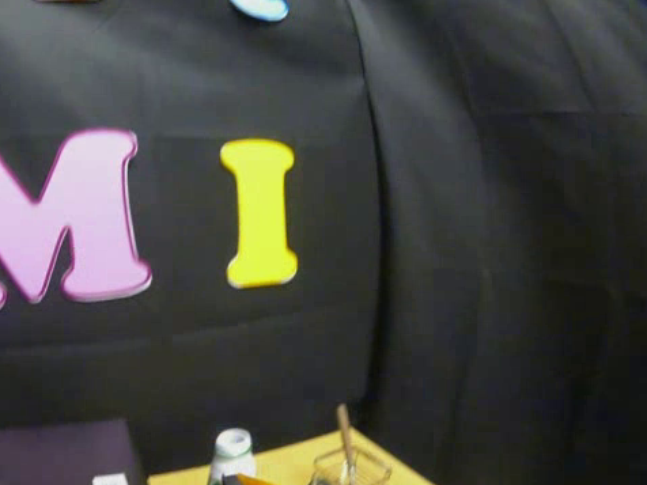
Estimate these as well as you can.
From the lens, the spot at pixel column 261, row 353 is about 89 cm away.
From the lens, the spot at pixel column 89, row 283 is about 66 cm away.
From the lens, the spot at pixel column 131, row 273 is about 71 cm away.
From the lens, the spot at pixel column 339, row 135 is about 106 cm away.
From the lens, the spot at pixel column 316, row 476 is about 55 cm away.
